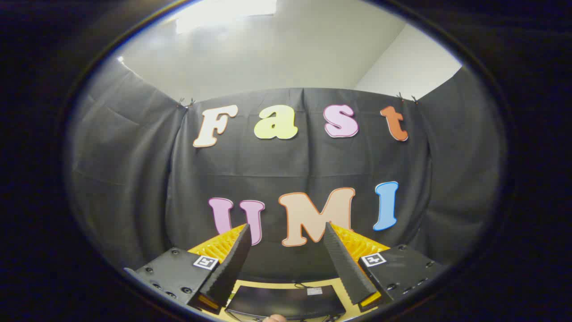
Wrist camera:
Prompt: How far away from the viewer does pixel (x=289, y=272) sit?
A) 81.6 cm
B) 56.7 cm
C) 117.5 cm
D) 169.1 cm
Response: B

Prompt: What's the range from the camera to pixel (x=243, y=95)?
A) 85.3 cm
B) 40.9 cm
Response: A

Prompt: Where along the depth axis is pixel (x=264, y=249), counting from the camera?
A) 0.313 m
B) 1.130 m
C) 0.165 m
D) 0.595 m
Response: D

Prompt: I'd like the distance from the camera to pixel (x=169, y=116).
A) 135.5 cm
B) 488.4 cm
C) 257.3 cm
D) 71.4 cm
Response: D

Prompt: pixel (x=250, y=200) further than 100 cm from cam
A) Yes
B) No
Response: B

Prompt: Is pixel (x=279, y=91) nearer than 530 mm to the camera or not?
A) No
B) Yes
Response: A

